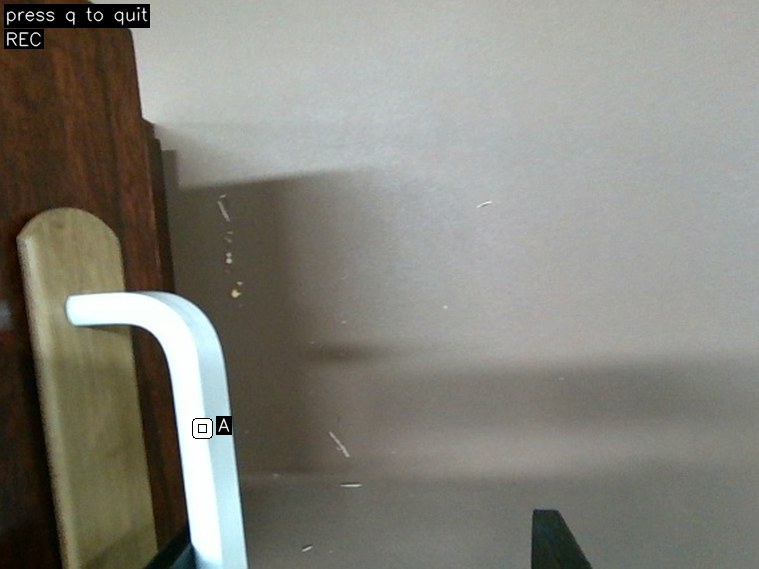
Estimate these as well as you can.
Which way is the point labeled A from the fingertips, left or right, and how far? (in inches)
1.5 to the left
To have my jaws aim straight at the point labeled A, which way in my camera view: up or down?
up
